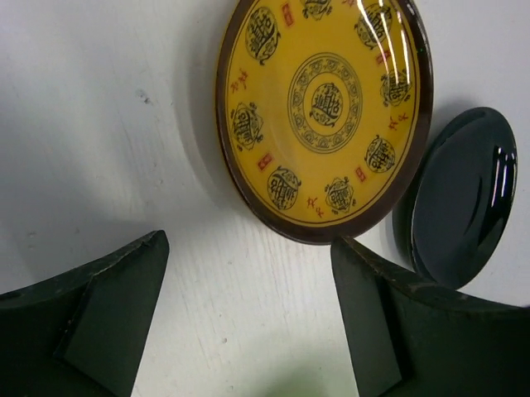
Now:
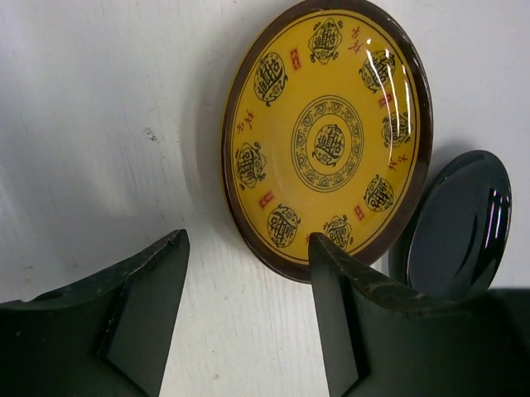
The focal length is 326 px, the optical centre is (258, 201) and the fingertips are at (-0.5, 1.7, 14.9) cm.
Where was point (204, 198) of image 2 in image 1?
[202, 161]
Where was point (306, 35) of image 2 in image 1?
out of view
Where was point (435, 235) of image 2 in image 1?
[439, 196]
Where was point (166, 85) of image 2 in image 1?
[155, 44]
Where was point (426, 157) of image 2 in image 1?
[426, 116]
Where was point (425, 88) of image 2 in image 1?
[423, 41]
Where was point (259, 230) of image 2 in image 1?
[260, 192]
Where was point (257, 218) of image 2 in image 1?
[257, 181]
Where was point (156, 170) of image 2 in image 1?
[152, 134]
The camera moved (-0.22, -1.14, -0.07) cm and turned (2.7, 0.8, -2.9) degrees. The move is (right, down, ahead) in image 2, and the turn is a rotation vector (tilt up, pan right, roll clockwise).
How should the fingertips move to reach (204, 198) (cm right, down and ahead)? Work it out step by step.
Match in image 1: (202, 161)
Lens distortion: small
Corrected for the turn = (202, 161) rotated by (-2.7, -0.8, 2.9) degrees = (199, 174)
Shift in y = 174 - 198 = -24 px
Pixels from centre = 174 - 201 = -27 px
Depth = (focal length * move down - pixels from centre * move ahead) / shift = (326 * (-1.14) - (-27) * (-0.07)) / (-24) = (-371.64 - 1.89) / (-24) = -373.53 / (-24) = 15.6 cm
Right of the camera = (x - centre x) * depth / focal length = (204 - 258) * 15.6 / 326 = -2.6 cm
Down from the camera = (y - centre y) * depth / focal length = (198 - 201) * 15.6 / 326 = -0.1 cm
From the fingertips = (right, down, depth) - fingertips = (-2.6, -0.1, 15.6) - (-0.5, 1.7, 14.9) = (-2.1, -1.8, 0.7) cm
Between the fingers? no
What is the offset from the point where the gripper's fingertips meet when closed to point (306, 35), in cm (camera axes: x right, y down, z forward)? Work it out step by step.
Match in image 1: out of view, so can't triangulate
Estimated depth ≈ 15.8 cm
Right of the camera ≈ 2.4 cm
Down from the camera ≈ -8.2 cm
From the fingertips = (right, down, depth) - fingertips = (2.4, -8.2, 15.8) - (-0.5, 1.7, 14.9) = (2.9, -9.9, 0.9) cm
Between the fingers? no
